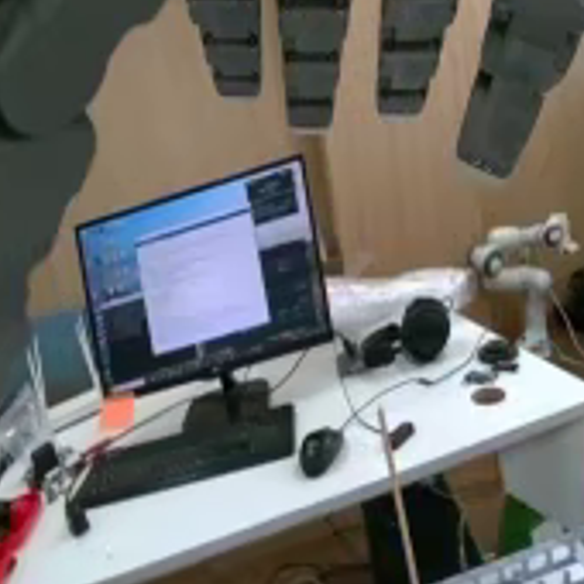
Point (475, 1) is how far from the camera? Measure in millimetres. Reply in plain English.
From the viewpoint of this photo, point (475, 1) is 2557 millimetres away.
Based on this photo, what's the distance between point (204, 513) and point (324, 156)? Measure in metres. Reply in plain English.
The straight-line distance between point (204, 513) and point (324, 156) is 2.037 metres.
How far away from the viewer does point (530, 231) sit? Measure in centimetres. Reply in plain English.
Along the camera's viewing axis, point (530, 231) is 264.6 centimetres out.
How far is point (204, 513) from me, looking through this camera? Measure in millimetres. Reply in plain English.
The estimated depth of point (204, 513) from the camera is 776 millimetres.
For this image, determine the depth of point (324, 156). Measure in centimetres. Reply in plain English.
Along the camera's viewing axis, point (324, 156) is 260.2 centimetres out.
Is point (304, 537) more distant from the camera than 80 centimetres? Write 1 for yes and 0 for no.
1
